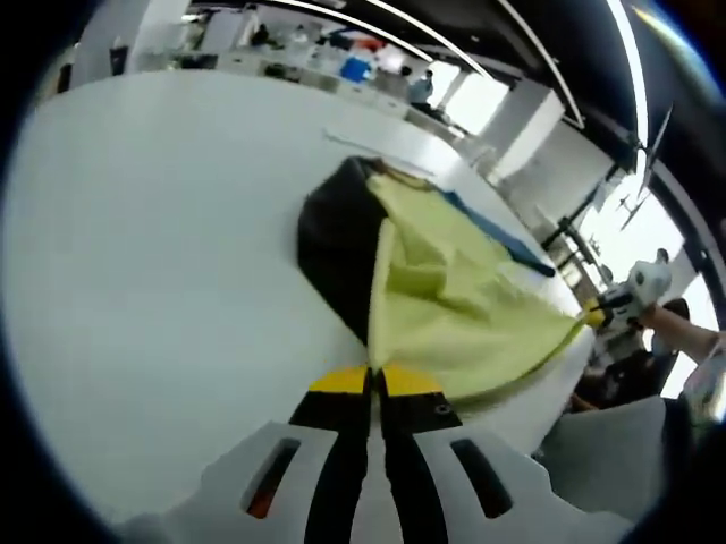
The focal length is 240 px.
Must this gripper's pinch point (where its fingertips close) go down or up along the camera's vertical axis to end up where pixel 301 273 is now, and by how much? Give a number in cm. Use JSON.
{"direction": "up", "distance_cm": 4.5}

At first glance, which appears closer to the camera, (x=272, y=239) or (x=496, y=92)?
(x=272, y=239)

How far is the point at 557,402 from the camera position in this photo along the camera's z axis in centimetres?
23.1

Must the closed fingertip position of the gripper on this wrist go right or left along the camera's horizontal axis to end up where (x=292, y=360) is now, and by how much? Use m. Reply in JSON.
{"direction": "left", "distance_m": 0.049}

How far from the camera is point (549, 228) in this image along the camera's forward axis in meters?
1.718

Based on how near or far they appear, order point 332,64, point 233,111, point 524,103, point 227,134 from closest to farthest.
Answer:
1. point 227,134
2. point 233,111
3. point 332,64
4. point 524,103

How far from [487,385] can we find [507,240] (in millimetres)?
420

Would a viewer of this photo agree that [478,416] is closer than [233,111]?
Yes

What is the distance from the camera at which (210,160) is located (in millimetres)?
222

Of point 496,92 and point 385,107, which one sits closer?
point 385,107

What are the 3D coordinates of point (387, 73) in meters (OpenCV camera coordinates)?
(0.256, -3.327, 3.139)

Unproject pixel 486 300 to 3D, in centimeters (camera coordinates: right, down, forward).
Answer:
(12.6, 3.7, 24.4)

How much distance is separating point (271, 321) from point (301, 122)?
431mm

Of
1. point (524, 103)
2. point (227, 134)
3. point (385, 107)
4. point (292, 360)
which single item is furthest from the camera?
point (524, 103)

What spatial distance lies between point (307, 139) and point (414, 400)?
41.5 cm

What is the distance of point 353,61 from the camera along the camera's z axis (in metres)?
1.668

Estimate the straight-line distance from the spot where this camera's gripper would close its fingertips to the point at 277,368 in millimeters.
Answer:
59

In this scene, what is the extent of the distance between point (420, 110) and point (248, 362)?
9.603 feet

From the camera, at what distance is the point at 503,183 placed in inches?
139.83

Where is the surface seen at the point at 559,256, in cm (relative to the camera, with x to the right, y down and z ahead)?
(166.6, -9.4, 166.9)

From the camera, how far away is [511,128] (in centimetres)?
312.0

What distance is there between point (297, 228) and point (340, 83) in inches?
87.30

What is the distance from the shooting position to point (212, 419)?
0.304 ft

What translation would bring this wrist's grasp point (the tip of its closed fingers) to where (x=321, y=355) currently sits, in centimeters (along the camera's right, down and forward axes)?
(-3.2, 1.0, 3.0)

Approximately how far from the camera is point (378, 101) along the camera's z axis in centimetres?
194.3

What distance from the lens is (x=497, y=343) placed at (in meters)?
0.207

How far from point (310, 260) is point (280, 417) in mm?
128
